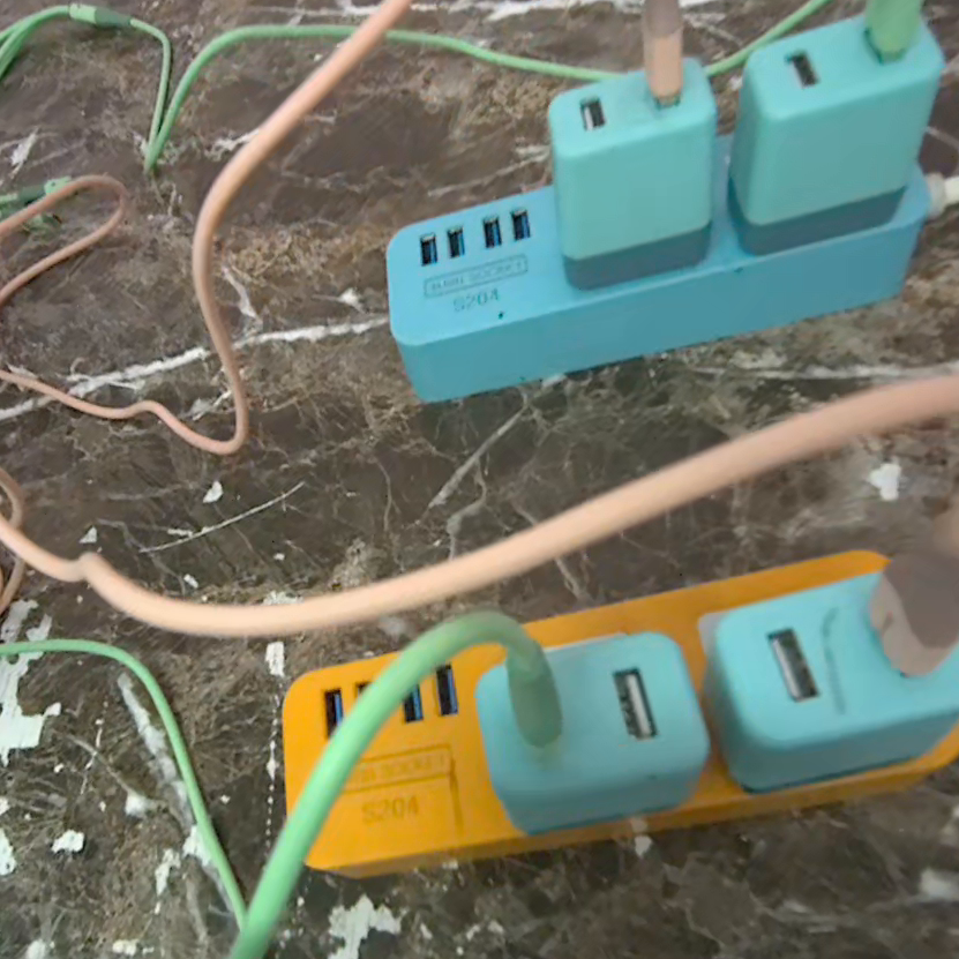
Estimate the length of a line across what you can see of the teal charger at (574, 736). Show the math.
True size ~ 4.0 cm
Opposite edges: (486, 755), (701, 710)
Size in the image = sqrt((701 - 486)**2 + (755 - 710)**2) = 220 px
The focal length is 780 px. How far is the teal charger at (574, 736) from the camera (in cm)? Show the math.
Distance from the camera = focal length * true size / size in the image = 780 * 4.0 / 220 = 14.2 cm
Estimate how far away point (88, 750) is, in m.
0.262
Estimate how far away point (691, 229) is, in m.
0.217
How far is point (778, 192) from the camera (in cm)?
20.5
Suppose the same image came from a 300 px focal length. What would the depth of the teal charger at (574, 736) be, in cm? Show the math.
Distance from the camera = focal length * true size / size in the image = 300 * 4.0 / 220 = 5.5 cm
